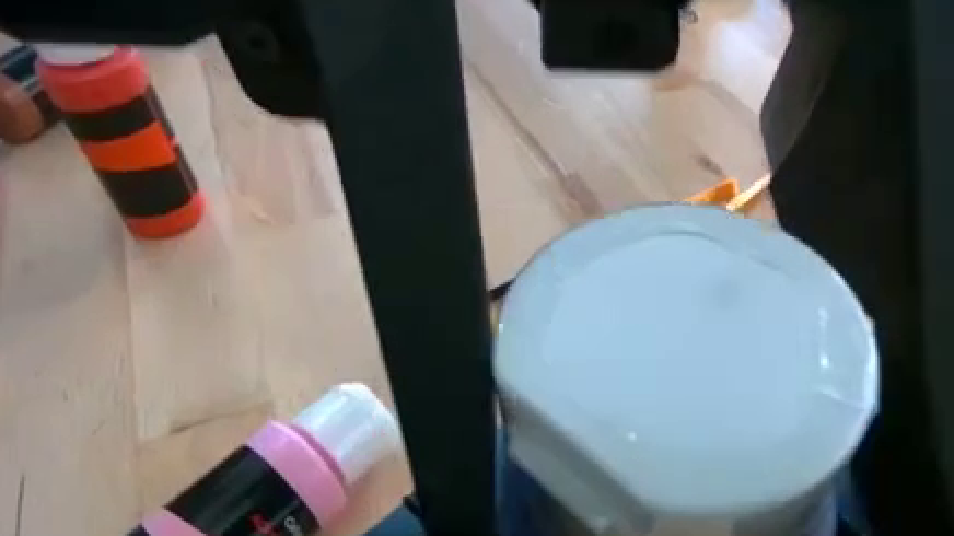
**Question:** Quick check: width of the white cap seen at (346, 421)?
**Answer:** For the white cap seen at (346, 421), the width is 0.8 in.

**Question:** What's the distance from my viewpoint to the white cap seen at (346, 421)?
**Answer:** In camera coordinates, the white cap seen at (346, 421) has a depth of 8.4 in.

